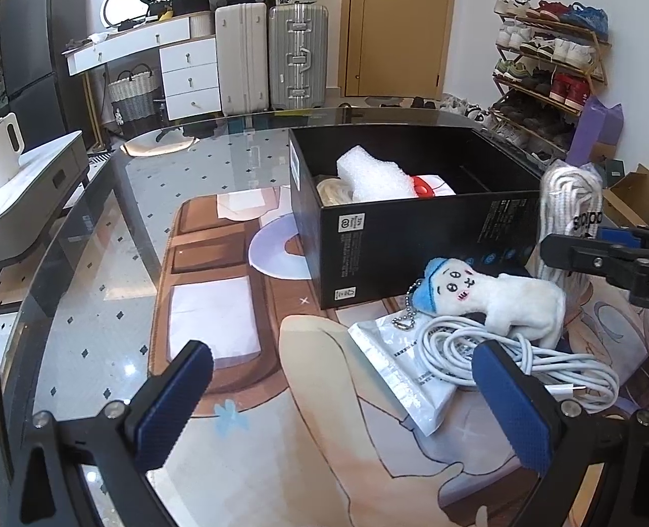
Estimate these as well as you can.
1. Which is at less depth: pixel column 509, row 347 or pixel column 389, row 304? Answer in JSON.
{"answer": "pixel column 509, row 347"}
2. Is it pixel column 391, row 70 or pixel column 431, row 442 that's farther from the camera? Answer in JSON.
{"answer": "pixel column 391, row 70"}
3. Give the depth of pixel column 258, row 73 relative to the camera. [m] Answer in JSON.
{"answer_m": 1.53}
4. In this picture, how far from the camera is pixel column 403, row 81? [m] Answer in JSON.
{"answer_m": 2.18}
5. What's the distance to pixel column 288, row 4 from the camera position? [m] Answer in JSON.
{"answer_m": 1.30}
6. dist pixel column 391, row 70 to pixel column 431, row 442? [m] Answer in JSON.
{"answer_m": 2.60}
